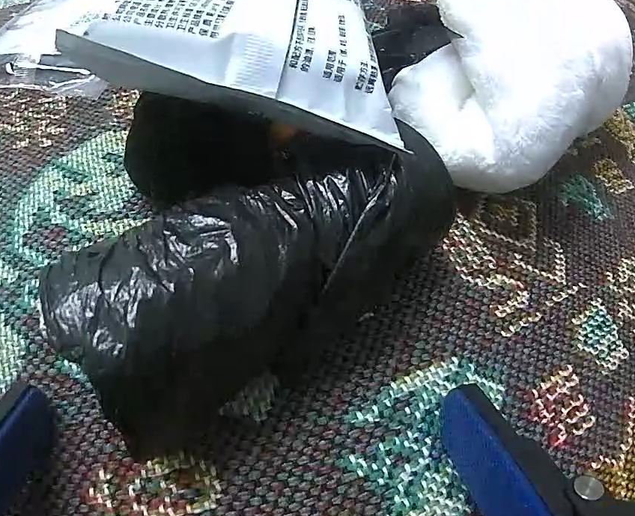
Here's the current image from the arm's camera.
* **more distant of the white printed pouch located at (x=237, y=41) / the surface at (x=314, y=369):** The surface at (x=314, y=369).
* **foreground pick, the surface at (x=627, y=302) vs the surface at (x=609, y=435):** The surface at (x=609, y=435).
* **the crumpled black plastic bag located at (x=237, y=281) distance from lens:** 0.087 m.
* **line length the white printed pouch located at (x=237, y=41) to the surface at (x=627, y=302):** 0.159 m.
